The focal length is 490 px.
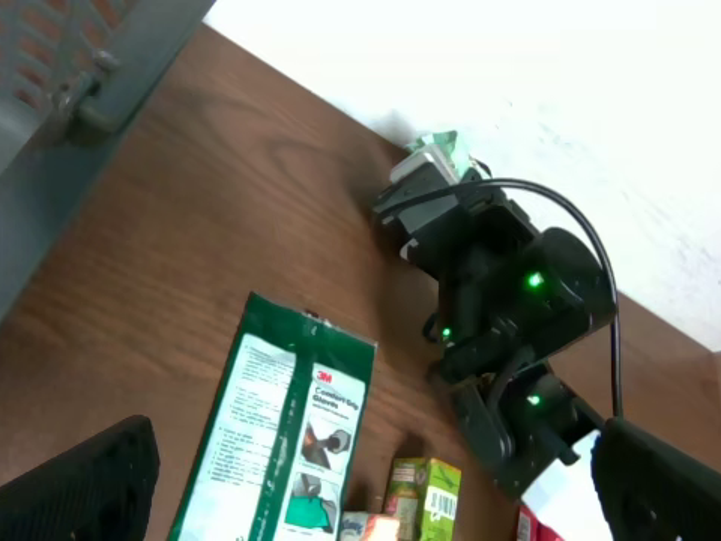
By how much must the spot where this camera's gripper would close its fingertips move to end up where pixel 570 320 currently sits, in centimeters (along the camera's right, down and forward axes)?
(12.9, -0.3, 20.4)

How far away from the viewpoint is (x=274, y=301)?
1.489ft

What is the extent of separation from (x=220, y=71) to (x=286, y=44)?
0.077m

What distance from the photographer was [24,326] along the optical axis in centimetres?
33.8

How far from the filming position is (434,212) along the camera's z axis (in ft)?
1.334

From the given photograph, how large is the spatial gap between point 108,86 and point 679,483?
0.150 m

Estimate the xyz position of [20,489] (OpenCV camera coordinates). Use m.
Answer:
(-0.045, 0.029, 0.065)

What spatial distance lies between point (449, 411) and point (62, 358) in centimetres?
37.1

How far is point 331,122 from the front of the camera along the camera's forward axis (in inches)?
22.44

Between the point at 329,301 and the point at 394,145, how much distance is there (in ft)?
0.796

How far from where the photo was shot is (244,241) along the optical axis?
456mm

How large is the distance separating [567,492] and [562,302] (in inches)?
4.70

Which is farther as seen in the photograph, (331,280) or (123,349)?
(331,280)

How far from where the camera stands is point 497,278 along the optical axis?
1.094 feet

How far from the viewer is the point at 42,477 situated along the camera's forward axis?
6.8 cm

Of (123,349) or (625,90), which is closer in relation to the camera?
(123,349)

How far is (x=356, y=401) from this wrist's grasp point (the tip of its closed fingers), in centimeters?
37.8

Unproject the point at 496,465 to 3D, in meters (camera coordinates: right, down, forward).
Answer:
(0.090, 0.128, 0.318)

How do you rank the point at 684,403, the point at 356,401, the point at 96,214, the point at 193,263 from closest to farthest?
the point at 96,214 → the point at 193,263 → the point at 356,401 → the point at 684,403

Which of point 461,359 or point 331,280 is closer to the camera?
point 461,359

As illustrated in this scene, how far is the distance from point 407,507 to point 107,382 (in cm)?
26.5

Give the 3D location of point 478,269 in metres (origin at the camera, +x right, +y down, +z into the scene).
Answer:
(0.092, -0.001, 0.378)

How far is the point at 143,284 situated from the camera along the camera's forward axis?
0.393 meters

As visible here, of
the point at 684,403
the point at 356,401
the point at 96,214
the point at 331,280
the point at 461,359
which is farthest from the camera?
the point at 684,403

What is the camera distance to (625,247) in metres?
0.732

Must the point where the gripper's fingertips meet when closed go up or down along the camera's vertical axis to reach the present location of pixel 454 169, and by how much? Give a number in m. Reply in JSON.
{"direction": "up", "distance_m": 0.123}

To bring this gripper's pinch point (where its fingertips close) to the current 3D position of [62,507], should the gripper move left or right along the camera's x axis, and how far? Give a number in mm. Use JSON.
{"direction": "left", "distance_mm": 43}
